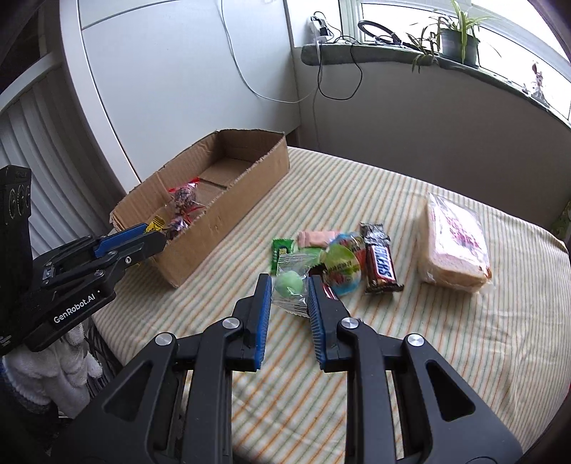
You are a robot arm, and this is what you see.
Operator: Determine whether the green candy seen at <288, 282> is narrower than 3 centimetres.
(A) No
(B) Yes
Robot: (B)
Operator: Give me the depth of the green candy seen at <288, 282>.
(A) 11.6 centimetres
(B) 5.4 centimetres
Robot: (A)
